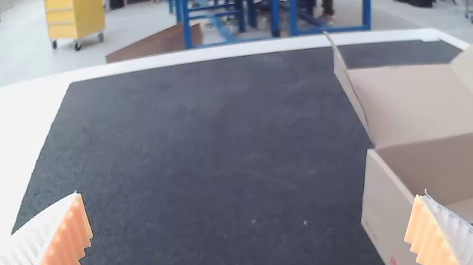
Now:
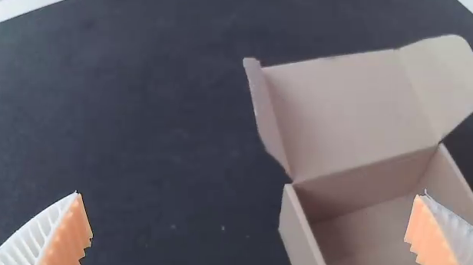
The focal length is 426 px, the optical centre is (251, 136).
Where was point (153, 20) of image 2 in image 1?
[228, 85]
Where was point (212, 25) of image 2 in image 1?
[284, 89]
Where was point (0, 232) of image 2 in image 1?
hidden
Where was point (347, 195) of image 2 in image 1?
[424, 180]
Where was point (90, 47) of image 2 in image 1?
[168, 100]
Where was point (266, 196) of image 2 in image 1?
[346, 198]
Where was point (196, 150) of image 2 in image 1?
[275, 167]
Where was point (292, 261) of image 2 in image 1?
[375, 243]
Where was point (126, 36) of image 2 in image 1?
[202, 94]
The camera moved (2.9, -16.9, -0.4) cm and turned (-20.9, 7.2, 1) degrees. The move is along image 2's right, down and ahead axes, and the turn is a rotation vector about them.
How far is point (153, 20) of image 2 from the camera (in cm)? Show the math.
Same point in image 1: (228, 85)
Lens distortion: too large to triangulate
Depth by eye ≈ 71.0 cm
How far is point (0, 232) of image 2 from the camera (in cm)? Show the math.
Same point in image 1: hidden, so can't triangulate
Depth by eye ≈ 41.5 cm
